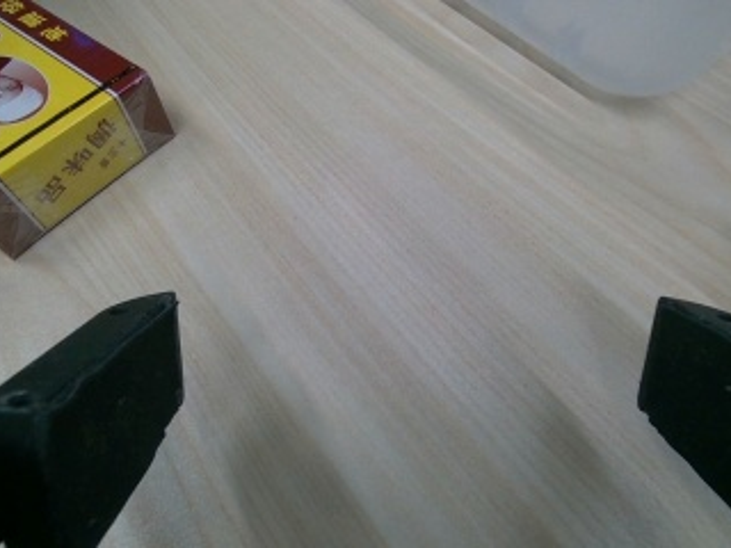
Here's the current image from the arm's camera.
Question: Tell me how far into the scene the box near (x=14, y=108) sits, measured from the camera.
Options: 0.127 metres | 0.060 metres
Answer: 0.127 metres

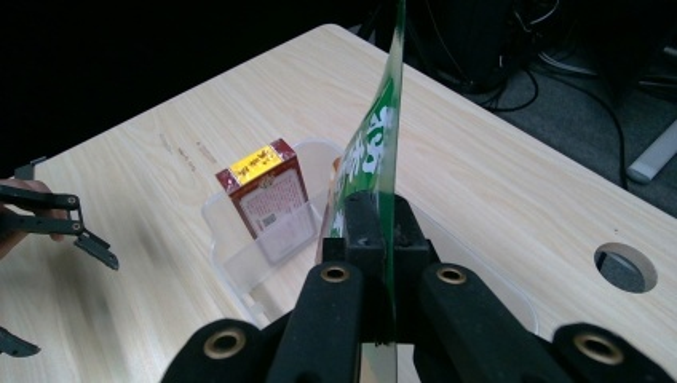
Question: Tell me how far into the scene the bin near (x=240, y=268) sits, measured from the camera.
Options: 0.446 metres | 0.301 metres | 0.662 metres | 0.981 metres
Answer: 0.301 metres

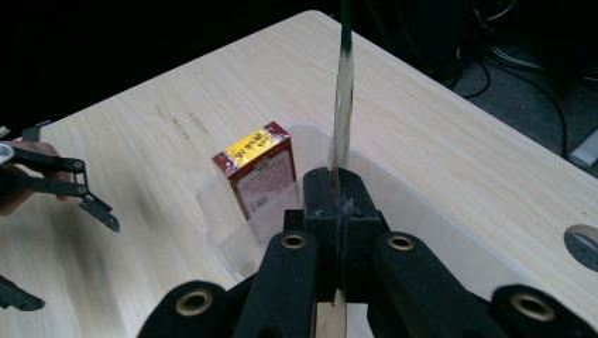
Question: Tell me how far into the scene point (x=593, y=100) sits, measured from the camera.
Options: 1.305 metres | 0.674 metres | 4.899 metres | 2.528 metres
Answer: 1.305 metres

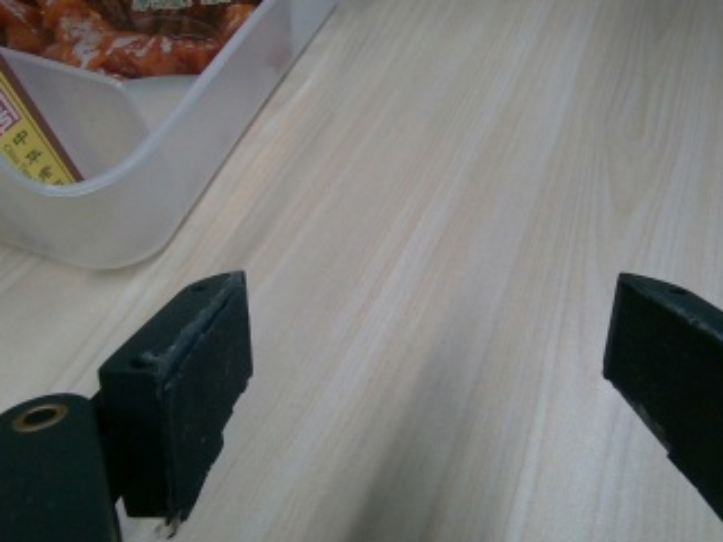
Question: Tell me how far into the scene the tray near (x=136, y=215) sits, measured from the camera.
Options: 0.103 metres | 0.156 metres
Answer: 0.156 metres

